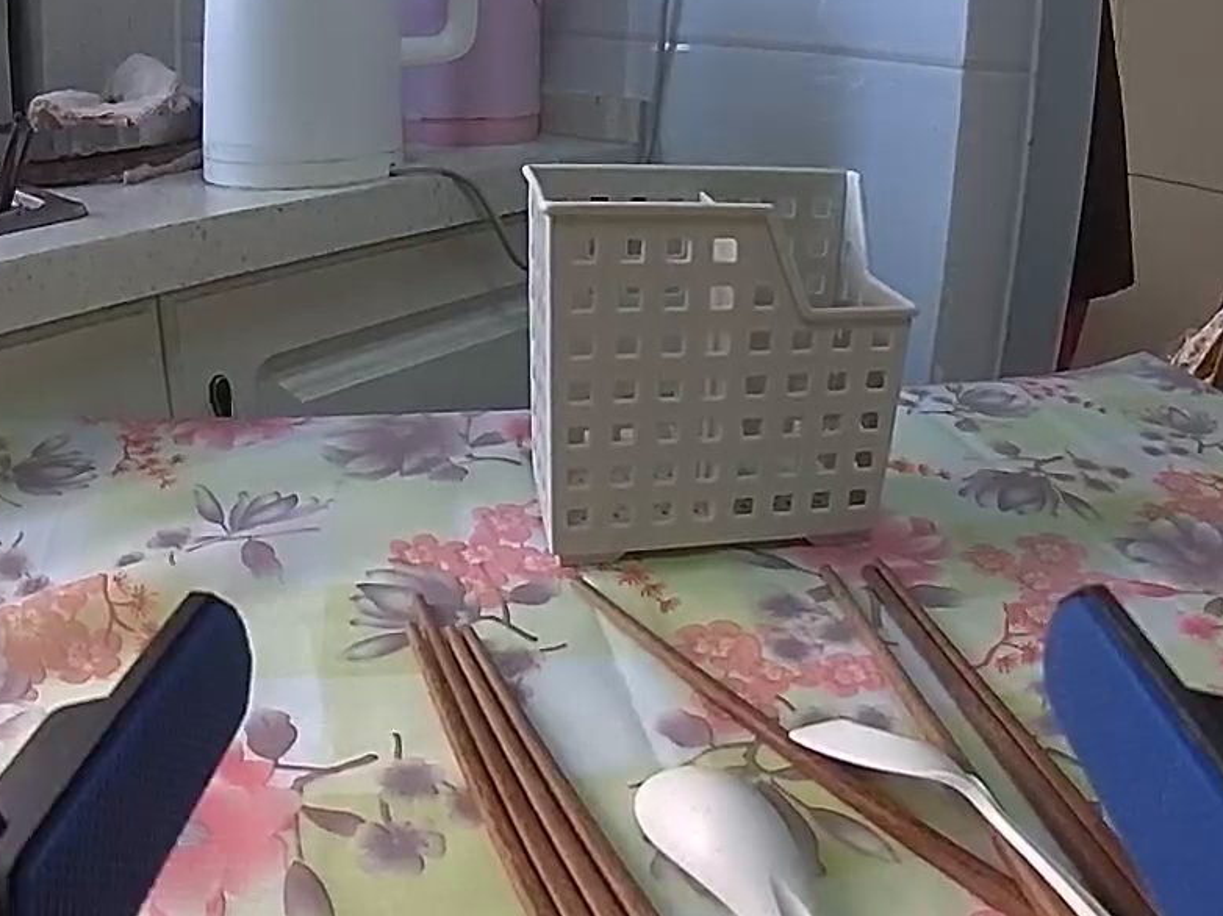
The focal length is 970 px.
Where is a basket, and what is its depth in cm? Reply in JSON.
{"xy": [717, 343], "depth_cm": 36.1}
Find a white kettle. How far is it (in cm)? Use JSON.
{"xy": [301, 11], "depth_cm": 58.5}
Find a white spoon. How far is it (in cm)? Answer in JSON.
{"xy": [709, 822], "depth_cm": 23.6}
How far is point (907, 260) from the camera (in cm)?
73.7
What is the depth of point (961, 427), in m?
0.53
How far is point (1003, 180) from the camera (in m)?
0.80
